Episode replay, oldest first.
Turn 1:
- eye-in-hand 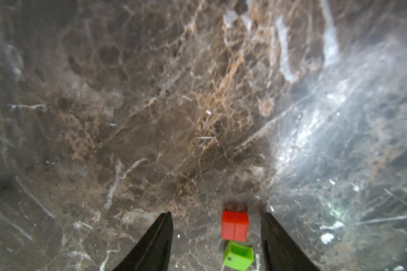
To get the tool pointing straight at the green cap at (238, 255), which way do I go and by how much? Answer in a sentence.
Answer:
The horizontal and vertical correction to target the green cap at (238, 255) is 1.6 cm right and 3.1 cm down.
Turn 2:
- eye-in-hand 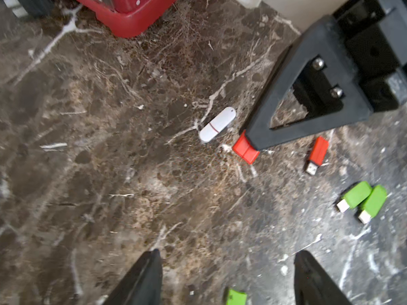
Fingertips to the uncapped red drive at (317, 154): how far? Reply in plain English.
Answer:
Straight-line range from the fingertips to the uncapped red drive at (317, 154): 24.3 cm.
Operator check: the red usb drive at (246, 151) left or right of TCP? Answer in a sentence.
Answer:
With the gripper as reference, the red usb drive at (246, 151) sits to the right.
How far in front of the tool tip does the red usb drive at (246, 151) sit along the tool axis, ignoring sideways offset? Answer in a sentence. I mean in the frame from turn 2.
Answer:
Ignoring sideways offset, the red usb drive at (246, 151) is ahead of the fingertips along the approach axis by 7.1 cm.
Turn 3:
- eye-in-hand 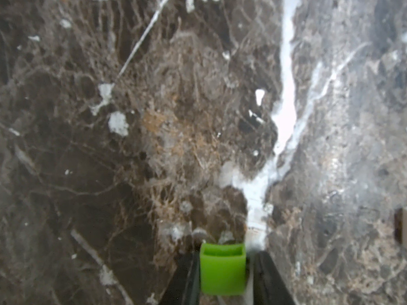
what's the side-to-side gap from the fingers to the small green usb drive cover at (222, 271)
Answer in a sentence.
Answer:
The horizontal offset in the image from the tool tip to the small green usb drive cover at (222, 271) is 0.1 cm left.
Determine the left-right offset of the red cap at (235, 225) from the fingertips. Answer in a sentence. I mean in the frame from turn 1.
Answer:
To be in line with the red cap at (235, 225), the fingertips should slide 1.2 cm right.
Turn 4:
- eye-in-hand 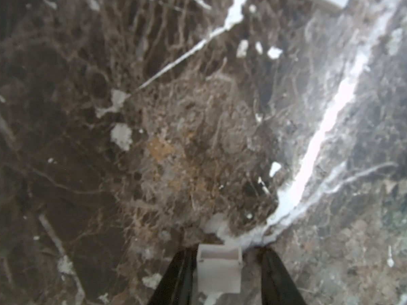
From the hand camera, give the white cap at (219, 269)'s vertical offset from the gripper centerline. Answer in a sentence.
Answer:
The TCP, moving up or down in the tool frame to center on the white cap at (219, 269), needs to go 0.3 cm down.
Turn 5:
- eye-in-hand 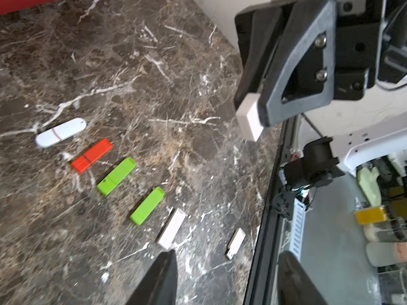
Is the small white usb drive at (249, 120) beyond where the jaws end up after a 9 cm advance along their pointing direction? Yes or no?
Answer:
no
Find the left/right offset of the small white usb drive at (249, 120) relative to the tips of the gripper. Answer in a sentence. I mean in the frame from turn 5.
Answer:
The sideways correction needed to align the end effector with the small white usb drive at (249, 120) is 1.2 cm right.
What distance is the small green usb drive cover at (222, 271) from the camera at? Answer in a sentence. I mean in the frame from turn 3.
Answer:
The distance between the lens and the small green usb drive cover at (222, 271) is 9.0 cm.
